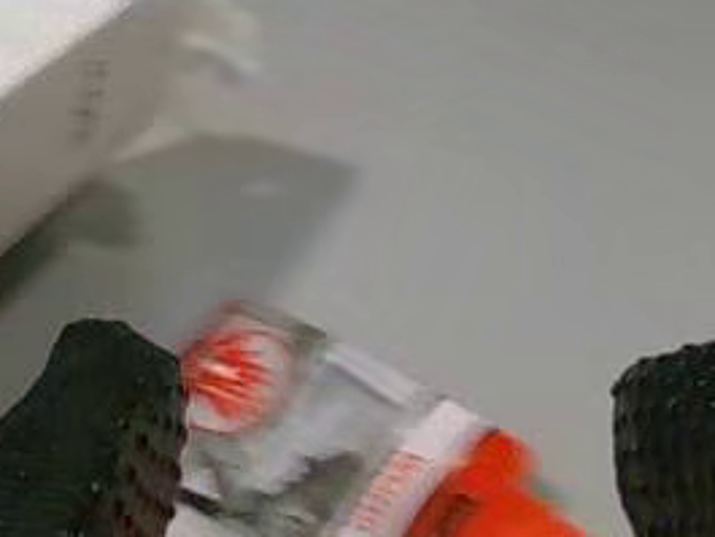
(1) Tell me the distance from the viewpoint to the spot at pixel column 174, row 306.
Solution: Approx. 25.5 cm.
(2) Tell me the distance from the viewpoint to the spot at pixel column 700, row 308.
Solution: Approx. 25.7 cm.
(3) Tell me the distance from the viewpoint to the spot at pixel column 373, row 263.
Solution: Approx. 27.1 cm.
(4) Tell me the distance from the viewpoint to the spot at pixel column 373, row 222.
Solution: Approx. 28.5 cm.
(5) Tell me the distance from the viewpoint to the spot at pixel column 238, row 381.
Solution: Approx. 22.6 cm.
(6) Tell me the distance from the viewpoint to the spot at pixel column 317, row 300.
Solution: Approx. 25.8 cm.
